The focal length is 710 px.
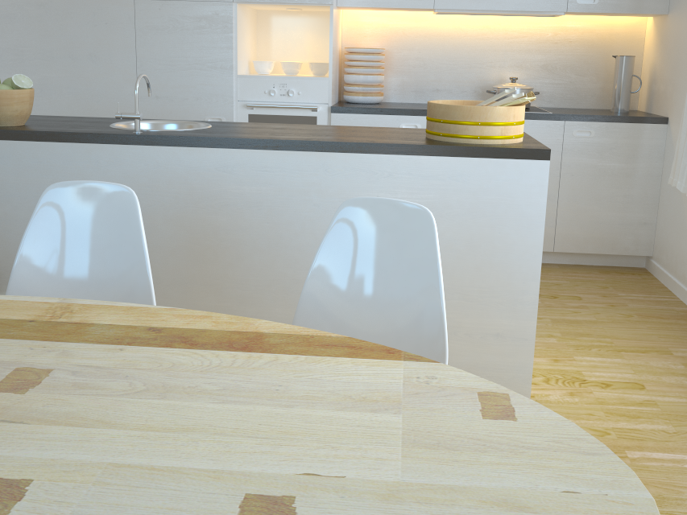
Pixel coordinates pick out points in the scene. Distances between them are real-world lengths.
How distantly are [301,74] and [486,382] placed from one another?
390 centimetres

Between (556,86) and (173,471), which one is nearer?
(173,471)

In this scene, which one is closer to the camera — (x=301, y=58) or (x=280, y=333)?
(x=280, y=333)

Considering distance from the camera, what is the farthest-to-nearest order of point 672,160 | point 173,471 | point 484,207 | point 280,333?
point 672,160 → point 484,207 → point 280,333 → point 173,471

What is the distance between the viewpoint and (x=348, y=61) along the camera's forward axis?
453 centimetres

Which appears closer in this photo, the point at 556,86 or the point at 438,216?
the point at 438,216

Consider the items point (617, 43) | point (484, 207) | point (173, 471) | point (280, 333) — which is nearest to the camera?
point (173, 471)

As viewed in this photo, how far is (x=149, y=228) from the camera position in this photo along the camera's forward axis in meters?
2.69

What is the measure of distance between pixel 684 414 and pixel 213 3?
329cm

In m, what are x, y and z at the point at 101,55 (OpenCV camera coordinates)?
(-1.49, -1.24, 4.32)

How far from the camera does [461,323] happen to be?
268 centimetres

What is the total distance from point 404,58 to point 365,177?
7.97ft

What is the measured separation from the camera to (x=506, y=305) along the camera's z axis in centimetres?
264

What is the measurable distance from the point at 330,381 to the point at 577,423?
1.65 m

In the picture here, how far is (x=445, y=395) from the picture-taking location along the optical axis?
1.15 m

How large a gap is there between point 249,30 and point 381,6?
88cm

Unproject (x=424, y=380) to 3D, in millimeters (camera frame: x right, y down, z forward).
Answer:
(134, 203, 1203)

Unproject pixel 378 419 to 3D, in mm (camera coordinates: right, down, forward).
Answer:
(52, 239, 1074)

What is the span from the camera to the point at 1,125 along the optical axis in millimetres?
2742

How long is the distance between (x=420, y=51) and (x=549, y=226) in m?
1.45

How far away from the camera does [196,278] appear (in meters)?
2.72

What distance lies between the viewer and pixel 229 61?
168 inches

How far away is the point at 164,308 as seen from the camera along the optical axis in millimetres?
1502
